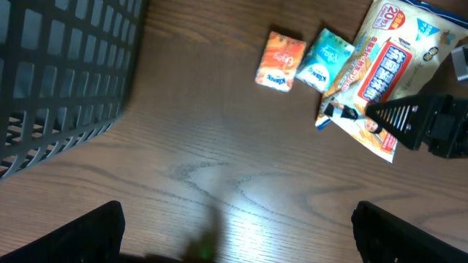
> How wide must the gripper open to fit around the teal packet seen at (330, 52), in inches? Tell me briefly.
The teal packet seen at (330, 52) is approximately 1.9in in width.
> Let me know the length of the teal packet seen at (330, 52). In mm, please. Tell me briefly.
End to end, the teal packet seen at (330, 52) spans about 75mm.
